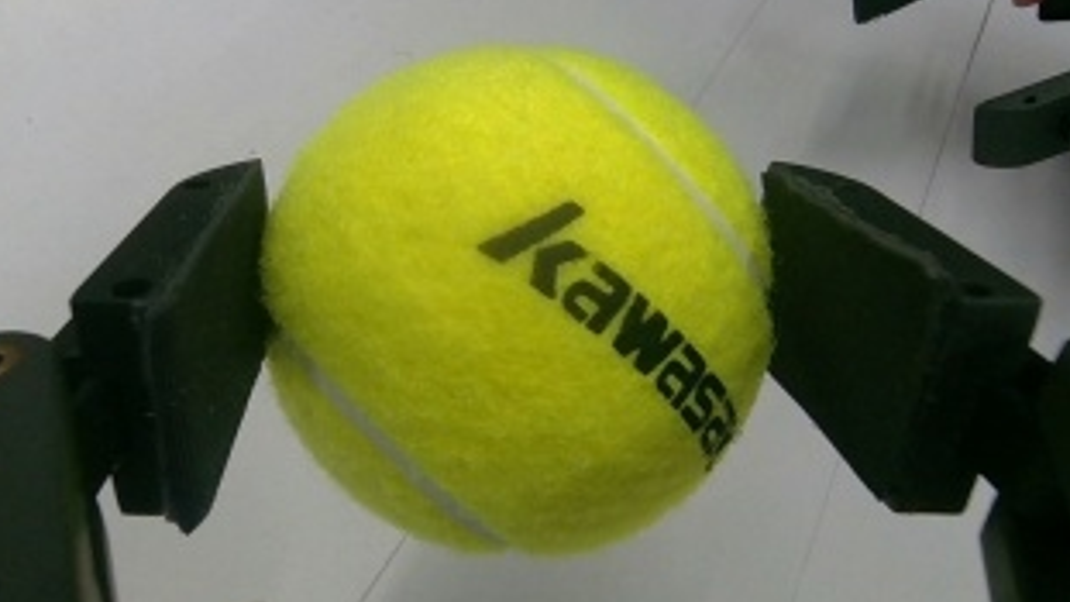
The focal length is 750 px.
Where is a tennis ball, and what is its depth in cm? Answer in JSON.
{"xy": [517, 239], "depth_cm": 6.7}
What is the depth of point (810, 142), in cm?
29.8
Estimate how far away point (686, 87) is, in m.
0.31
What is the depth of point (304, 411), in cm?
8.2
